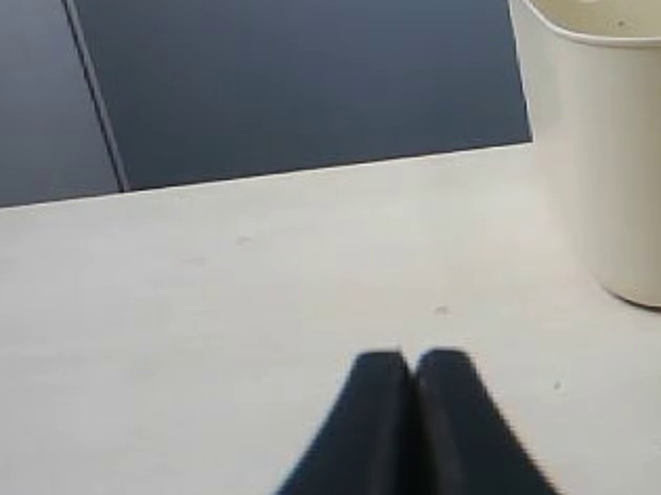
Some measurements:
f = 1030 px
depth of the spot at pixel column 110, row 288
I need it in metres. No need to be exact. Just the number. 0.64
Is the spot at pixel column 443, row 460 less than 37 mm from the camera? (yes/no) no
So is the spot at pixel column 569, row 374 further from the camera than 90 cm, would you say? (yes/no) no
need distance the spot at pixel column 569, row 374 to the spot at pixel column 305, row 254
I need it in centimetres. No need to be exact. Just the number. 20
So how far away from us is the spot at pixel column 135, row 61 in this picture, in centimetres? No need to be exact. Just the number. 106
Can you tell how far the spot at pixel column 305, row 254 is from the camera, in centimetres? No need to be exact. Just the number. 63
